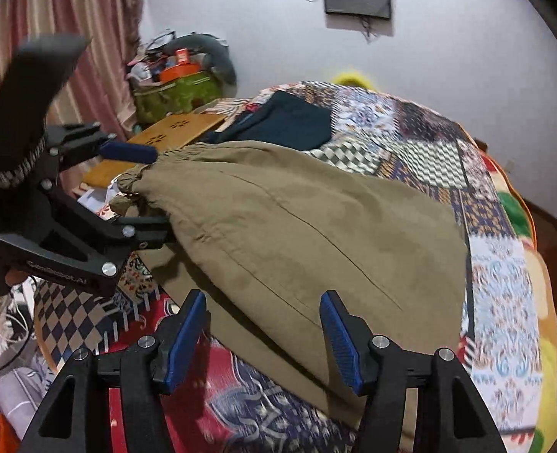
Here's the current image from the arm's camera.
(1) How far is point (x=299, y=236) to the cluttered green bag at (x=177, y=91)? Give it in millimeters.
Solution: 1608 mm
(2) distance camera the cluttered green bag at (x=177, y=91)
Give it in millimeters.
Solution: 1290 mm
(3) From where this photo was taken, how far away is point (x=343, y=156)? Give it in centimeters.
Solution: 36.7 cm
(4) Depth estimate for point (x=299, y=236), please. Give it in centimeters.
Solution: 15.7 cm
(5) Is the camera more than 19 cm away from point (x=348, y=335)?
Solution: no
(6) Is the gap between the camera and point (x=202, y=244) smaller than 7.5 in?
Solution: yes
